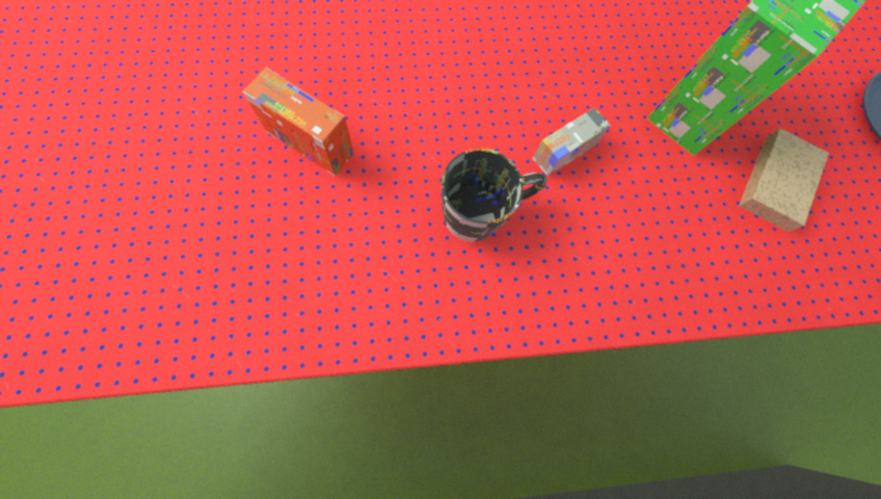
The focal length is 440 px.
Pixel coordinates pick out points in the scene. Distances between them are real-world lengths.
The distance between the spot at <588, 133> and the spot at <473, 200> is 5.4 inches.
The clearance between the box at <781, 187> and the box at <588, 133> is 6.7 inches.
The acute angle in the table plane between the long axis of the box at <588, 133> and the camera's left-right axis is 35 degrees.
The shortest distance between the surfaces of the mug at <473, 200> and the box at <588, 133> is 1.2 inches.
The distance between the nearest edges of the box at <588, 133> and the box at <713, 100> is 2.9 inches.
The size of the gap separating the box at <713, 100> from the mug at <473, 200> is 6.9 inches.
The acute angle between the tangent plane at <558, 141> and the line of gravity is 90 degrees.
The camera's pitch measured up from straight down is 17 degrees.
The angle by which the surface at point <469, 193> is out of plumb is 90 degrees.
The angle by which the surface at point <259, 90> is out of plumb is 90 degrees.
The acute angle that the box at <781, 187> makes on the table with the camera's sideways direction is 60 degrees.
